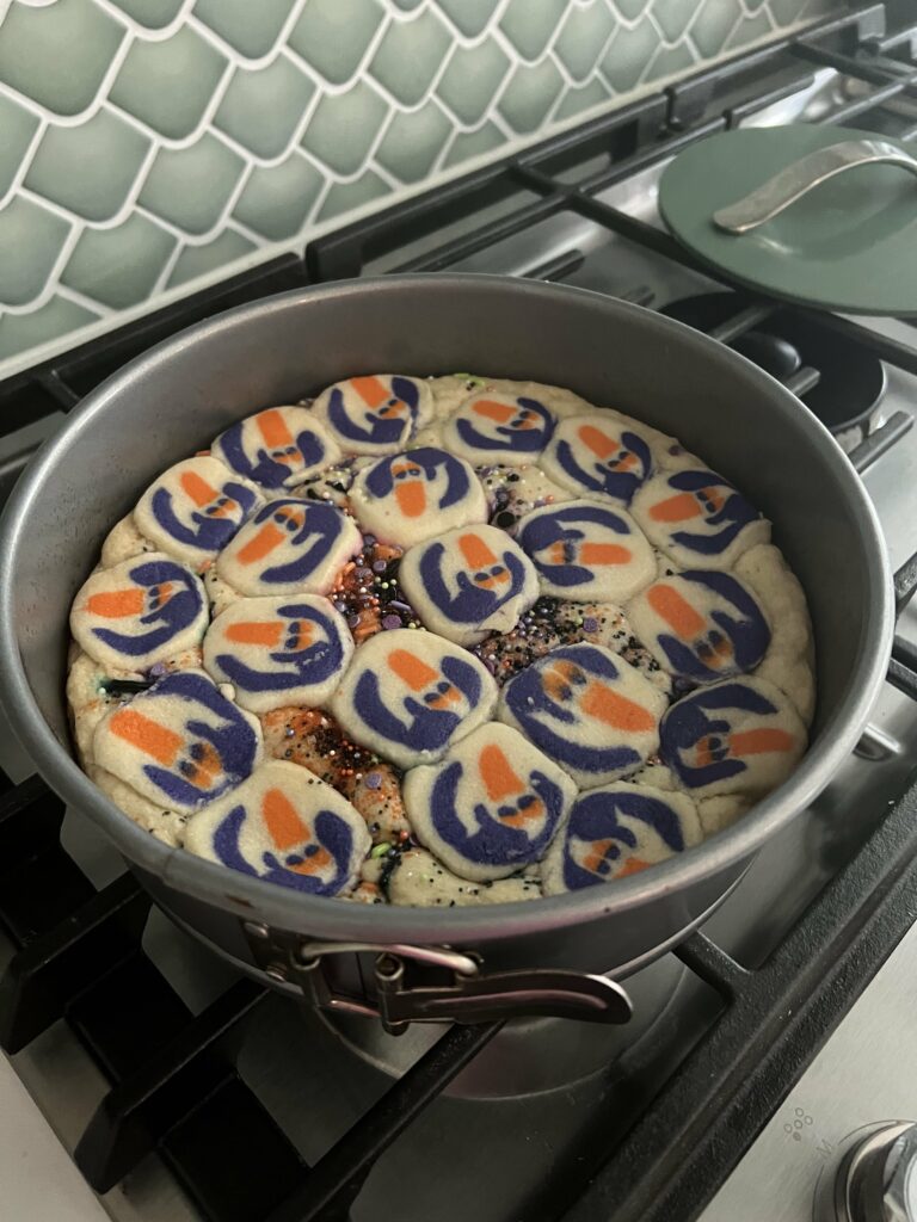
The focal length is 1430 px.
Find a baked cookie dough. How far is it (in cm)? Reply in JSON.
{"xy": [441, 648], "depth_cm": 51.1}
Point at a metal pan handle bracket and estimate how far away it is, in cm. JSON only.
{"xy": [438, 999], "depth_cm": 39.1}
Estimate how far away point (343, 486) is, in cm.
56.9
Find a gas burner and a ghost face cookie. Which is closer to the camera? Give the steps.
Gas burner: at (795, 353), depth: about 64.1 cm
Ghost face cookie: at (283, 831), depth: about 46.4 cm
Depths: 46.4 < 64.1
Closer to the camera: ghost face cookie
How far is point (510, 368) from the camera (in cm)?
59.9
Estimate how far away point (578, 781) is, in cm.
48.3
